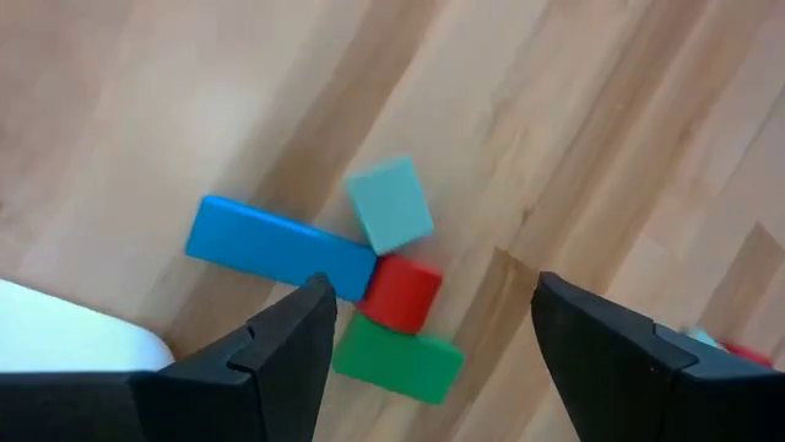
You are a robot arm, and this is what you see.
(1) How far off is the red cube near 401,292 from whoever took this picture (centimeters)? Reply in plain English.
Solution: From where the picture was taken, the red cube near 401,292 is about 18.1 centimeters away.
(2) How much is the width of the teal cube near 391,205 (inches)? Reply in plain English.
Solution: The teal cube near 391,205 measures 1.2 inches across.
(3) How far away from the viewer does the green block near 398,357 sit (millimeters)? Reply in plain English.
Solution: Relative to the camera, the green block near 398,357 sits at a depth of 190 millimeters.
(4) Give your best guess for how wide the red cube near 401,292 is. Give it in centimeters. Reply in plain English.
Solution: The real-world width of the red cube near 401,292 is close to 3.2 centimeters.
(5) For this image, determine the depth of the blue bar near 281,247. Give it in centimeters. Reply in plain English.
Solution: From the viewpoint of this photo, the blue bar near 281,247 is 16.5 centimeters away.
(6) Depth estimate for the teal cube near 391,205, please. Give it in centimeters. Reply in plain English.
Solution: The range from the camera to the teal cube near 391,205 is 17.3 centimeters.
